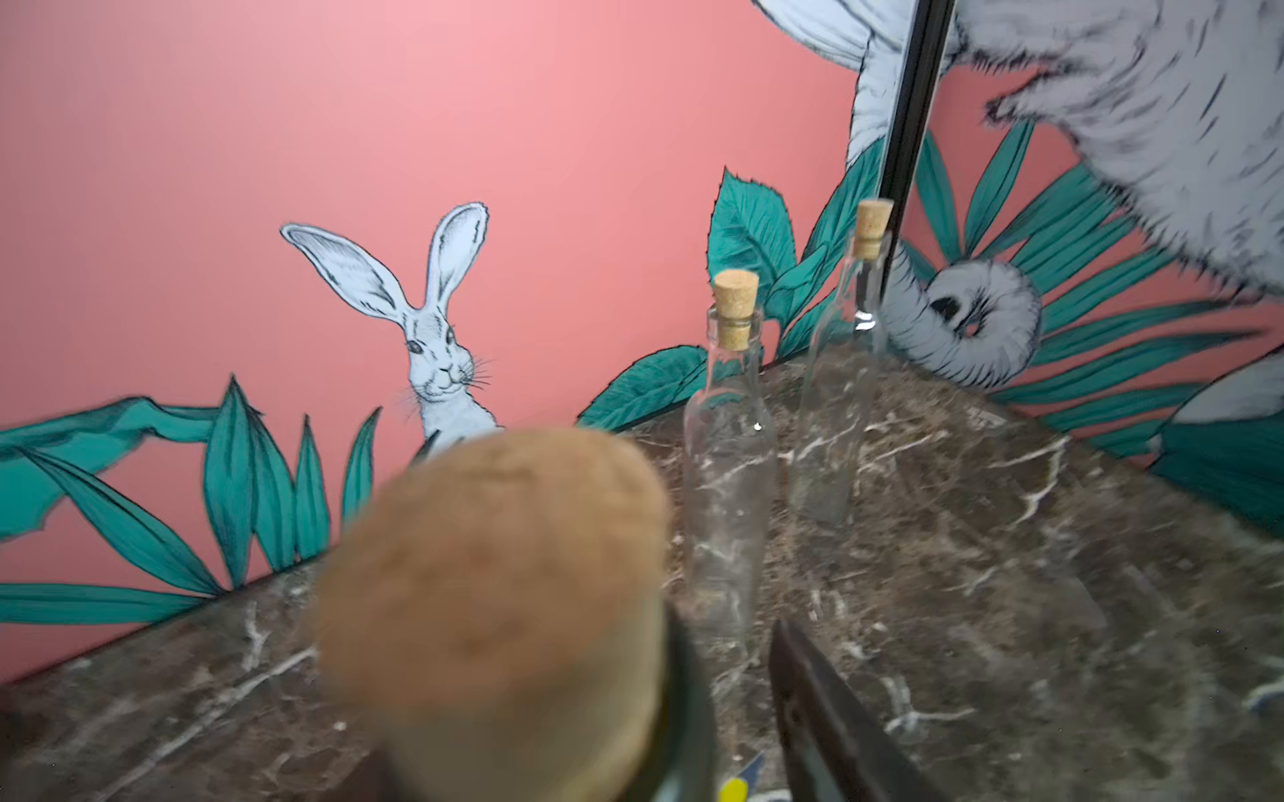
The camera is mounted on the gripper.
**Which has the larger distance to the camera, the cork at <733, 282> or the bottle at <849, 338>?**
the bottle

